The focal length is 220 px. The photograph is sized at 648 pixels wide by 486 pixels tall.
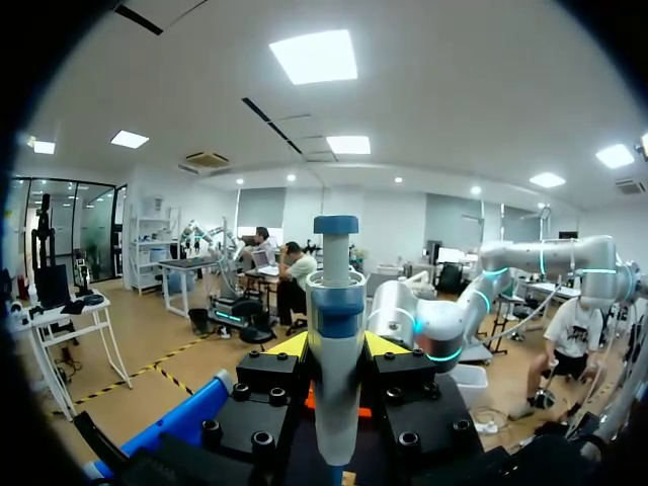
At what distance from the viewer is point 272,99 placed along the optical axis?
174.7 cm

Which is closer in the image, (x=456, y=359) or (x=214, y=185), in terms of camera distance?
(x=456, y=359)

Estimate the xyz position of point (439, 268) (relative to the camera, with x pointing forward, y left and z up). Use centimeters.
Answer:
(452.4, -243.9, -37.5)

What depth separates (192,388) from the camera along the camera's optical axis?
1.19 m

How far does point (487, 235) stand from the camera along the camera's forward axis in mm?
4770

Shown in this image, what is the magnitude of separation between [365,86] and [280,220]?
456.9 centimetres

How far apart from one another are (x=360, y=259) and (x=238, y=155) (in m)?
3.07

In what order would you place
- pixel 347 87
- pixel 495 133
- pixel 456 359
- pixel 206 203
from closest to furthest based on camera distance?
1. pixel 456 359
2. pixel 347 87
3. pixel 495 133
4. pixel 206 203

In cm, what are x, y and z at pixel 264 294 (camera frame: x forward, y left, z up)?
(327.2, 110.4, -66.5)

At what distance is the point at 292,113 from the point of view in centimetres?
207.4

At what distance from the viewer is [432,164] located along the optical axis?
10.746 ft

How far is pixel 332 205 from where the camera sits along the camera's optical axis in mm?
5386

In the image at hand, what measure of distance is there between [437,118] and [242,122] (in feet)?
7.64

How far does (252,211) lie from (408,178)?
429.9cm

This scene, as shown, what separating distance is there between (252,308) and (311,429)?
167.9 centimetres

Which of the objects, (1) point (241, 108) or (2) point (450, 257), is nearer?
(1) point (241, 108)

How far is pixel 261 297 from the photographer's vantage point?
2.83 metres

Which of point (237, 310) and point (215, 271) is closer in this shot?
point (237, 310)

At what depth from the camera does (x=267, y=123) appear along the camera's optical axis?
2.25m

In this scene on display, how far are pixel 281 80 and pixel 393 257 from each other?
4589 mm

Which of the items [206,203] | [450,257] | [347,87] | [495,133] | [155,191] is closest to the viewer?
[347,87]

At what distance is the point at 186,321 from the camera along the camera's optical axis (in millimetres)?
2329

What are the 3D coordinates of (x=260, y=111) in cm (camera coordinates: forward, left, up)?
(197.0, 83.6, 160.9)
